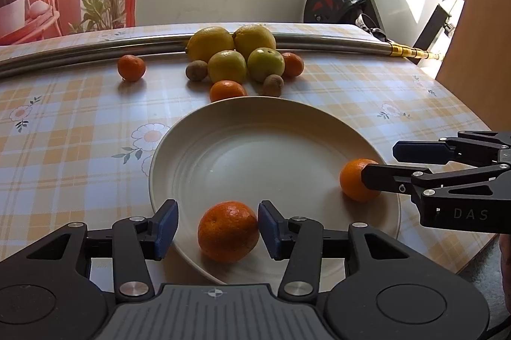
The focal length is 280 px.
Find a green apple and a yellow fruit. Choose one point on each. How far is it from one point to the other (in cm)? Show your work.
Green apple: at (226, 64), depth ≈ 30.9 cm
Yellow fruit: at (209, 41), depth ≈ 34.3 cm
Difference in the image plane ≈ 4.6 cm
Depth difference = 34.3 − 30.9 = 3.4 cm
Straight-line distance = √(difference in the image plane² + depth difference²) = √(4.6² + 3.4²) = 5.7 cm
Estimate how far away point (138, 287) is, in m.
0.062
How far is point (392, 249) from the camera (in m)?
0.072
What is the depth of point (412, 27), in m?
1.023
